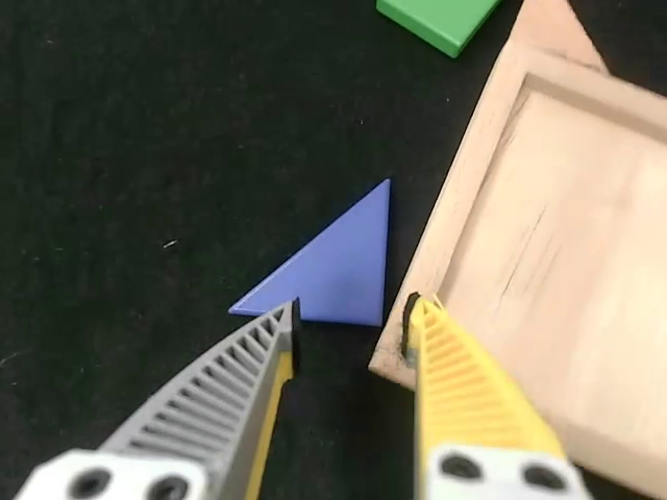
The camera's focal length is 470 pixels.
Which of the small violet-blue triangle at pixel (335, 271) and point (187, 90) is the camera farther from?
Point (187, 90).
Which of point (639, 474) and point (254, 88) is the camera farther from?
Point (254, 88).
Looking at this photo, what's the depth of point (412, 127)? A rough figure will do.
16 cm.
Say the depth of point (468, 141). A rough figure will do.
16 cm.
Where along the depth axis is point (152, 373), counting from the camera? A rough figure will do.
15 cm.
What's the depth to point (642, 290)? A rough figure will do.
15 cm.
